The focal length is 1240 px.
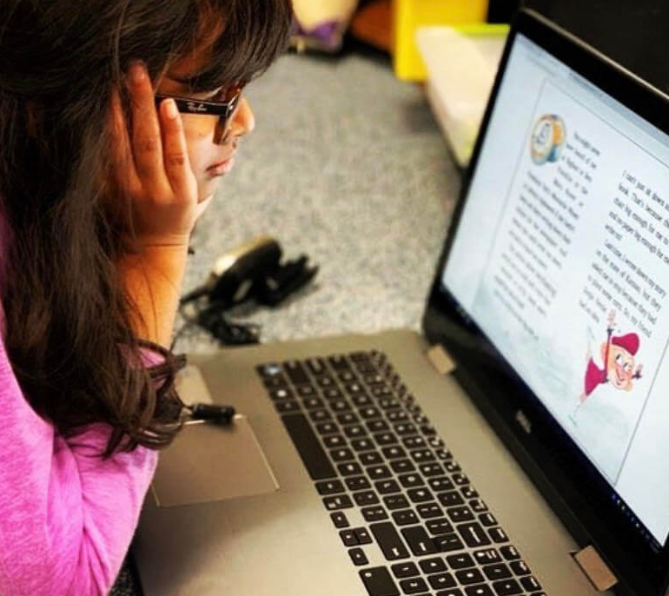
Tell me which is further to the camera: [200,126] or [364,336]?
[364,336]

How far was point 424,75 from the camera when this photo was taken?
51.2 inches

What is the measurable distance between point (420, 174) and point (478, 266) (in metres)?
0.34

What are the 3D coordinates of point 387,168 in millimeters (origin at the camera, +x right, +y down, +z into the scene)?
(56, -137, 1300)

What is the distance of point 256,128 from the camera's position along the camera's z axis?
1.35m

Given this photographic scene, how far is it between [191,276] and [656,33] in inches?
17.8

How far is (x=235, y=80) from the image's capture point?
712 millimetres

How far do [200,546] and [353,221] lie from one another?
0.51m

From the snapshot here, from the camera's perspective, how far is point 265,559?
75 cm

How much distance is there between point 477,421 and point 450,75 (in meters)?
0.41

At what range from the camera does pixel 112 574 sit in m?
0.70

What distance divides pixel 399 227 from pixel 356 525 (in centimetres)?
47

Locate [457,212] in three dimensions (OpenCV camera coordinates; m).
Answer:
(0.10, -0.07, 1.00)

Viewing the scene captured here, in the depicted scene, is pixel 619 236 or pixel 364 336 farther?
pixel 364 336

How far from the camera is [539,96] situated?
0.89 metres

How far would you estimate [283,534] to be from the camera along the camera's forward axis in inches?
30.5

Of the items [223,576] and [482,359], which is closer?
[223,576]

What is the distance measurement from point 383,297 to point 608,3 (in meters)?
0.32

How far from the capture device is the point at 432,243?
46.2 inches

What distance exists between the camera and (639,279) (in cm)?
76

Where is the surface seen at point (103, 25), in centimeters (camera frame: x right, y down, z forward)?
(-12, -14, 64)

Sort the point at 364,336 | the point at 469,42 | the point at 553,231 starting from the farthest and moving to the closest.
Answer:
the point at 469,42
the point at 364,336
the point at 553,231

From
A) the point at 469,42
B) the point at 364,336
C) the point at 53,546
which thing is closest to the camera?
the point at 53,546
